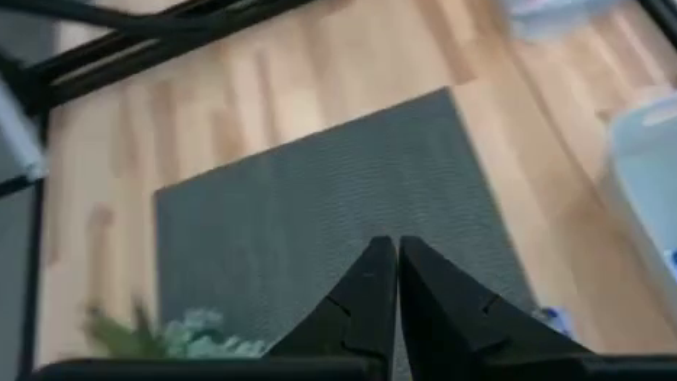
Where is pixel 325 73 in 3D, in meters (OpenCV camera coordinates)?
(-0.015, -0.139, 0.555)

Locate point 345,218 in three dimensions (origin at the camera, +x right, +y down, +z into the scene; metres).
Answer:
(0.008, 0.027, 0.473)

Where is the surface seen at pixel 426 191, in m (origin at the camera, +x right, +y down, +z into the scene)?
(0.087, 0.001, 0.459)

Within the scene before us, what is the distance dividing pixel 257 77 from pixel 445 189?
0.910ft

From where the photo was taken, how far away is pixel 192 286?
492mm

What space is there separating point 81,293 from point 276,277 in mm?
231

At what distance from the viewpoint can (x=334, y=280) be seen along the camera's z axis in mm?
451

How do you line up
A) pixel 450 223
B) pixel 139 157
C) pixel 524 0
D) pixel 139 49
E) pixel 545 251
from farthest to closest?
1. pixel 139 49
2. pixel 139 157
3. pixel 524 0
4. pixel 450 223
5. pixel 545 251

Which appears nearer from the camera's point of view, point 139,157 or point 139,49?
point 139,157

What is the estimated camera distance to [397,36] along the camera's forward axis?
544 millimetres

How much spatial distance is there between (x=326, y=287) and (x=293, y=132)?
0.182m

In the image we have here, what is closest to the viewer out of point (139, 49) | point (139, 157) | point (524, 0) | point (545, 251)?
point (545, 251)

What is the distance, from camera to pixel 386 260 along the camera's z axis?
9.1 centimetres

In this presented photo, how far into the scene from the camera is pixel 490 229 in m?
0.426

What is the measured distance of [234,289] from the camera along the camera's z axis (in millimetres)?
478

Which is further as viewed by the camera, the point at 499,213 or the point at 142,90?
the point at 142,90

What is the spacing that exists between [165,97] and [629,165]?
0.534 metres

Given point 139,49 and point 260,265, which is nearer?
point 260,265

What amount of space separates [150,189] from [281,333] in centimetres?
24.5

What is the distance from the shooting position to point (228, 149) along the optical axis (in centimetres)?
55.1

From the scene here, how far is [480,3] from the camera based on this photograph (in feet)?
1.735

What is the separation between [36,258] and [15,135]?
0.162 meters

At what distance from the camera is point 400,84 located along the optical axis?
518mm
